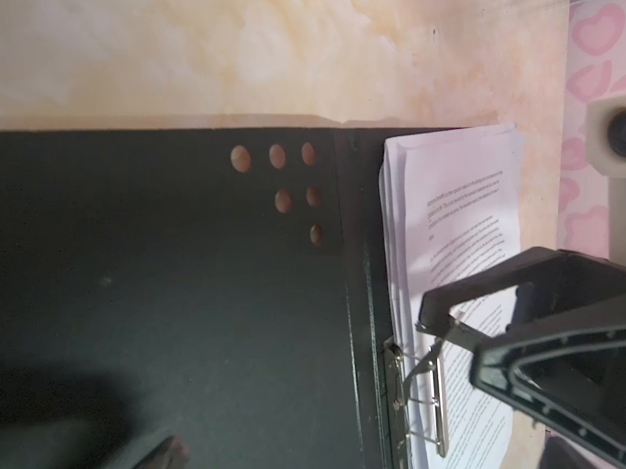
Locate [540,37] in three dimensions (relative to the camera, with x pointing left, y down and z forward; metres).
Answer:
(-0.276, -0.222, 0.418)

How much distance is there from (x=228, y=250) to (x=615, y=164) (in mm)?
160

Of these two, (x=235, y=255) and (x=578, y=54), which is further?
(x=578, y=54)

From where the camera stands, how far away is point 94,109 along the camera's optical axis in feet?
0.330

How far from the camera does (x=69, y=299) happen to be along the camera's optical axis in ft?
0.310

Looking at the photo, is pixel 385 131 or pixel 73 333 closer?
pixel 73 333

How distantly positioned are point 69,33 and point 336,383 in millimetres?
142

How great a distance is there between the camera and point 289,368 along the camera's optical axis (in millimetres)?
143

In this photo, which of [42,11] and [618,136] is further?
[618,136]

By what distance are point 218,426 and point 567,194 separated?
2.235ft

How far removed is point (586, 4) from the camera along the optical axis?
1.845 feet

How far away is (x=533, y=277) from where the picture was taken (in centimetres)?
16.8

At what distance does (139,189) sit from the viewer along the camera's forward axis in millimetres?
105

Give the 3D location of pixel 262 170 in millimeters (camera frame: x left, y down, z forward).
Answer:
(17, -21, 133)

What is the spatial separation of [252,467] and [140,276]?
0.076 meters

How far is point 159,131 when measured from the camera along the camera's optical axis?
0.108 m

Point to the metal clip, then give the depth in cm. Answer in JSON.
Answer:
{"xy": [439, 408], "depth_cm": 21.3}

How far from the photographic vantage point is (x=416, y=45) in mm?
209
